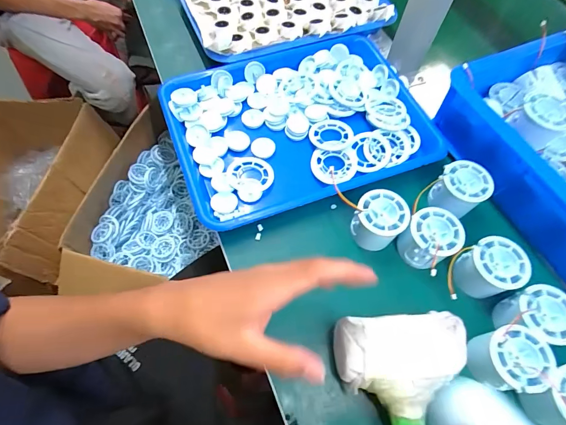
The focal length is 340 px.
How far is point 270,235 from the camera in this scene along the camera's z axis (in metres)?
0.411

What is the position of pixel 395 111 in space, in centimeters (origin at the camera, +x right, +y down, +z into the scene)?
(15.7, -14.0, 47.2)

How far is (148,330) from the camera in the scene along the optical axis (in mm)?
268

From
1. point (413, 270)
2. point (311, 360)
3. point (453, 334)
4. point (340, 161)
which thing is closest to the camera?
point (311, 360)

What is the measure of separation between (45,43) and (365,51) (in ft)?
2.516

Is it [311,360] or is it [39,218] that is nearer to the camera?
[311,360]

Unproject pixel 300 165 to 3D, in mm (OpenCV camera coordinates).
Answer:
(23, -61, 440)

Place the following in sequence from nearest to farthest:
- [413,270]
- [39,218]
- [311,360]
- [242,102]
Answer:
[311,360] → [413,270] → [242,102] → [39,218]

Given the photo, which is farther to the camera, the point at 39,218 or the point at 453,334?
the point at 39,218

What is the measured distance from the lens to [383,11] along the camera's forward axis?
54.6cm

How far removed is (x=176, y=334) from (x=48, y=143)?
1016 mm

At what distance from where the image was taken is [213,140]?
451 millimetres

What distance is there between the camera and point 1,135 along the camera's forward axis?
0.970 metres

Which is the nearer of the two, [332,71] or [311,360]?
[311,360]

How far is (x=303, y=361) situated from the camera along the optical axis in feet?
0.802

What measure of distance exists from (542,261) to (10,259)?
94.1 centimetres

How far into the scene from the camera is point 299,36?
0.531m

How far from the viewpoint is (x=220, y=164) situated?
0.438 meters

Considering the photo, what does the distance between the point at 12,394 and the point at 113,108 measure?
0.738 m

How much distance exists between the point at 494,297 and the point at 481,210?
112 mm

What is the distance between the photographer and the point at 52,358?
1.044 ft

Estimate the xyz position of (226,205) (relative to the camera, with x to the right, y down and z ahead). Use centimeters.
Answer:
(-6.9, -0.8, 40.7)

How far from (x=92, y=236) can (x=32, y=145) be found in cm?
42.3
